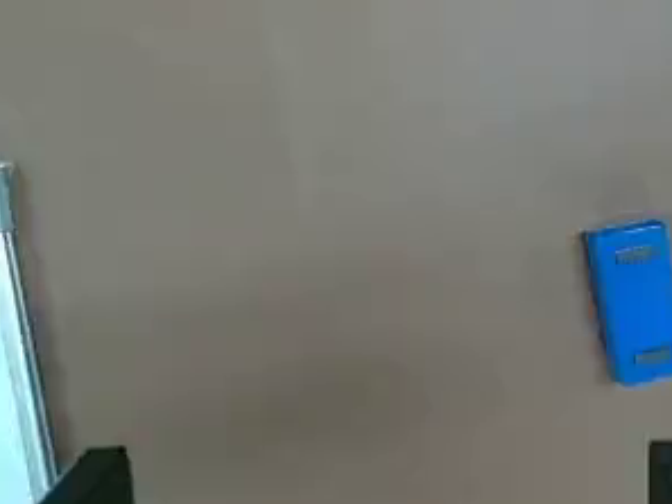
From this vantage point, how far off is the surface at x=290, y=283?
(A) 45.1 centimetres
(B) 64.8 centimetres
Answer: B
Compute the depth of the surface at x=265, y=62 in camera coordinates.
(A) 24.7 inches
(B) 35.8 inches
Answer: A
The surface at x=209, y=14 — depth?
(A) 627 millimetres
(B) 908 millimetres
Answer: A
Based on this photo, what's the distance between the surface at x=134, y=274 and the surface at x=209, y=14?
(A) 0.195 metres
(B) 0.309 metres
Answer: A
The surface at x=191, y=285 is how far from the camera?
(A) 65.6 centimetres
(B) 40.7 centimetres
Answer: A
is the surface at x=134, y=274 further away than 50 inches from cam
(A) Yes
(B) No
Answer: B
